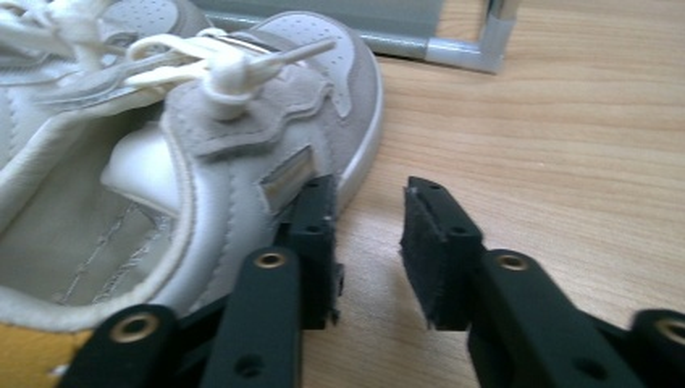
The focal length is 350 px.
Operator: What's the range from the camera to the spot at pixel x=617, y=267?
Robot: 11.6cm
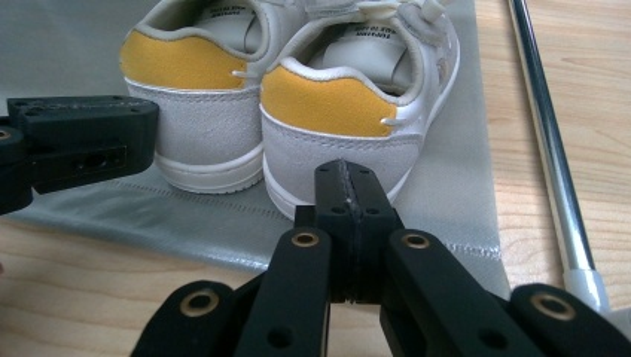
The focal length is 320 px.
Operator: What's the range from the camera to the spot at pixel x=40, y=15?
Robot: 24.0cm
